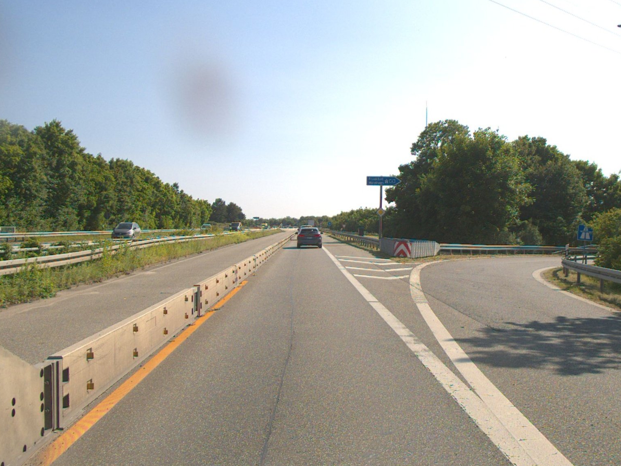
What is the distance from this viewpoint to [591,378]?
7.00 meters

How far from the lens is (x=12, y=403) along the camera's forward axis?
167 inches

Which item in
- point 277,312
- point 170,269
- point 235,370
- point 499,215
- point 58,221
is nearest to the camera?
point 235,370

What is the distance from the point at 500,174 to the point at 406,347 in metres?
49.7

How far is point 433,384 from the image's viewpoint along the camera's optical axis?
6.61 m

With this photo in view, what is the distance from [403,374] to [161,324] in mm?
3195

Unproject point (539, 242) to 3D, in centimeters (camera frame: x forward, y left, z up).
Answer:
(6382, -2239, -90)

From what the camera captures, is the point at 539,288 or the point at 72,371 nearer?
the point at 72,371

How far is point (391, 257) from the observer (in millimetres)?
32143

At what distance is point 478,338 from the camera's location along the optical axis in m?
9.50

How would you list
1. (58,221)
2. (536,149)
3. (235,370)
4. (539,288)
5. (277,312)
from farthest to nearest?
(536,149) > (58,221) > (539,288) > (277,312) > (235,370)

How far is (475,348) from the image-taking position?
8.58 meters

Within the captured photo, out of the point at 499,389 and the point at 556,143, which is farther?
the point at 556,143

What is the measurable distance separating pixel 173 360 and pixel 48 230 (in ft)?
192

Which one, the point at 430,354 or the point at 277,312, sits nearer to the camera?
the point at 430,354

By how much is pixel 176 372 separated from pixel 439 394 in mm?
2813

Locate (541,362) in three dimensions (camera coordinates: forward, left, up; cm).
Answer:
(780, -275, -147)

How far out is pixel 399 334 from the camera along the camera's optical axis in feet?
31.7

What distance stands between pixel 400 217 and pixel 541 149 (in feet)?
70.9

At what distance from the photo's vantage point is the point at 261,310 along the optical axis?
12.5 metres

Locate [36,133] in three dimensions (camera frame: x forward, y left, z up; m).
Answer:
(64.67, 26.70, 9.26)

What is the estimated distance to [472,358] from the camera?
26.2 feet

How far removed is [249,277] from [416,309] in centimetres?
890
